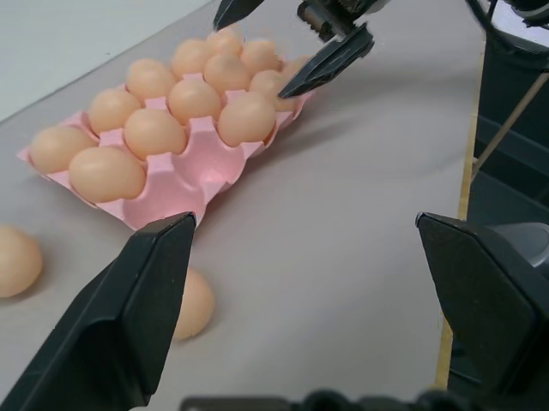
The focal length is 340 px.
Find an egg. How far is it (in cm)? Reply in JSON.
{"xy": [21, 261], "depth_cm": 18.2}
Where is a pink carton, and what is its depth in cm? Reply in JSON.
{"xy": [184, 181], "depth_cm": 22.6}
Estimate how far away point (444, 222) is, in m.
0.090
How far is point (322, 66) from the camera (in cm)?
24.6
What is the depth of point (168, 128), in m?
0.232
